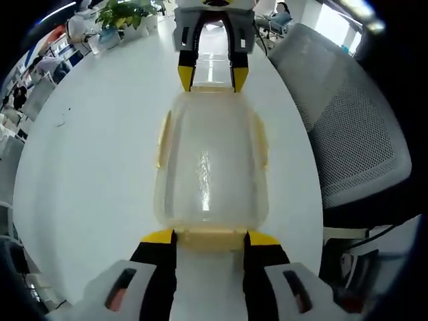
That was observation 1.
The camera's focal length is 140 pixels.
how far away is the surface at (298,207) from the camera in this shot Depth: 16.0 cm.
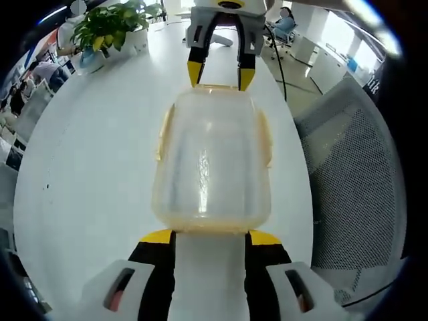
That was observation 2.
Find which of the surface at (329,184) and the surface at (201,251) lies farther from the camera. the surface at (329,184)
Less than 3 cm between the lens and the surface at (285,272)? No.
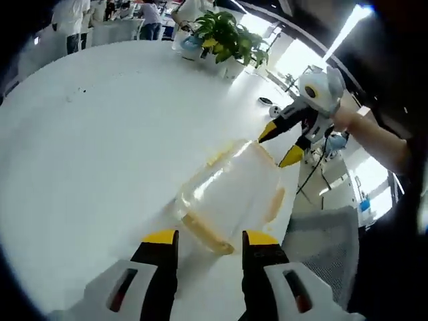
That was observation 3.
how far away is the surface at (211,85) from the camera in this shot The surface at (211,85) sits about 48.1 cm away.
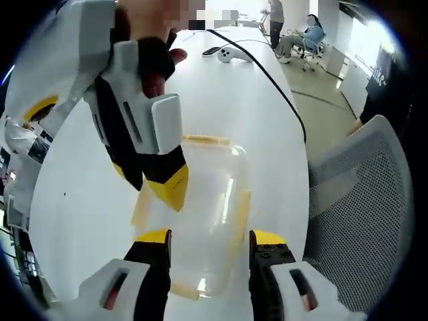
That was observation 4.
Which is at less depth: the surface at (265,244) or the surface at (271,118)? Closer: the surface at (265,244)
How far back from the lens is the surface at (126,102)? Roughly 6.1 cm from the viewpoint.
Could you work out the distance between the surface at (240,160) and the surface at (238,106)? Around 13.9 cm.
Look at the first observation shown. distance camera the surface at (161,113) Its depth is about 20.9 cm.
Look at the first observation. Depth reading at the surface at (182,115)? 18.8 cm, roughly.
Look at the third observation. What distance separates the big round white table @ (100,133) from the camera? That's 19.5 cm.
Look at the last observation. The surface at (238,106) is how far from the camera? Around 29.6 cm.
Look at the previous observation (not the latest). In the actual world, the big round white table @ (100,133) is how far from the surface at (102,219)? Around 15.4 cm.
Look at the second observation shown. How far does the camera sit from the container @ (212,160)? It's 20.0 cm away.
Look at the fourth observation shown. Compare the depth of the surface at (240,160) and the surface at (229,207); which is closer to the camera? It's the surface at (229,207).
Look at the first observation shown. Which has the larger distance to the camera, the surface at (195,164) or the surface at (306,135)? the surface at (306,135)
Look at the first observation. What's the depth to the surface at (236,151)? It's 16.8 cm away.
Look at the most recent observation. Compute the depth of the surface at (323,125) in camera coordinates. I'd say 125.9 cm.
